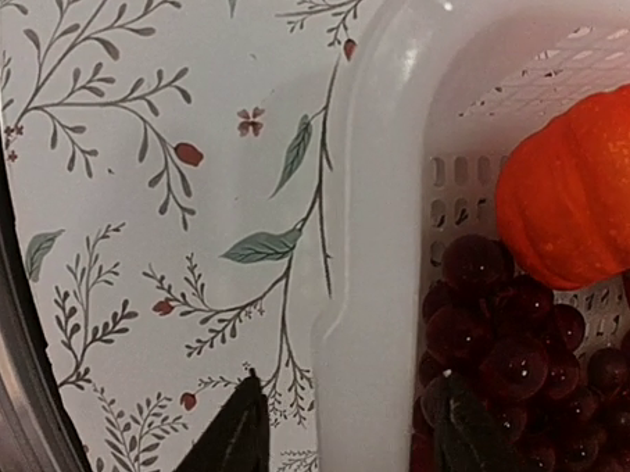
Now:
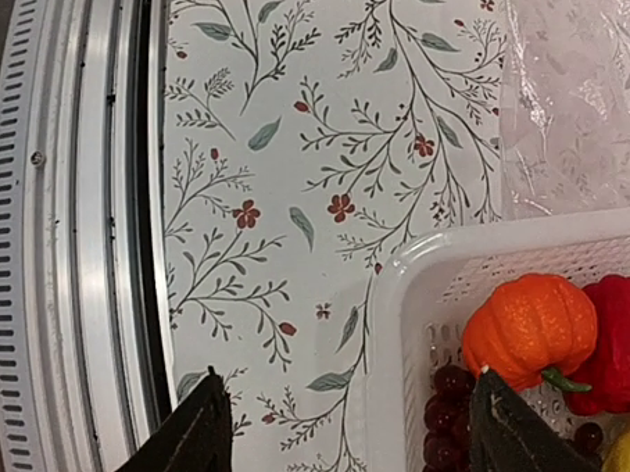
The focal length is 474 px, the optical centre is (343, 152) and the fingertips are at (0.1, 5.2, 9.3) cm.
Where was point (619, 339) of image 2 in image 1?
out of view
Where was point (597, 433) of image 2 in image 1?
out of view
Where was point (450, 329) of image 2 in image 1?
[469, 164]
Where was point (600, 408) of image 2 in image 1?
out of view
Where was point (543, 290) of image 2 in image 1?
out of view
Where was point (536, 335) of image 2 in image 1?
out of view
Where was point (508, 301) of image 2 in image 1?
[613, 133]
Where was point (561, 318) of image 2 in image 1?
out of view
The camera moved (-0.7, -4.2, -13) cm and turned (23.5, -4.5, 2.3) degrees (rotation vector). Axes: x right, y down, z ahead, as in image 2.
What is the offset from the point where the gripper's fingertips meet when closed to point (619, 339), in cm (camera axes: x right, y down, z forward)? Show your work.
In image 1: out of view, so can't triangulate
Depth ≈ 22.6 cm
Right of the camera ≈ 15.9 cm
Down from the camera ≈ 10.7 cm
From the fingertips = (right, down, depth) - fingertips = (15.9, 10.7, 22.6) - (0.1, 5.2, 9.3) = (15.8, 5.5, 13.3) cm
Between the fingers? no
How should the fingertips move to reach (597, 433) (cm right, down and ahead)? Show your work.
In image 1: out of view, so can't triangulate
Depth ≈ 24.4 cm
Right of the camera ≈ 16.8 cm
Down from the camera ≈ 18.6 cm
From the fingertips = (right, down, depth) - fingertips = (16.8, 18.6, 24.4) - (0.1, 5.2, 9.3) = (16.7, 13.4, 15.1) cm
Between the fingers? no
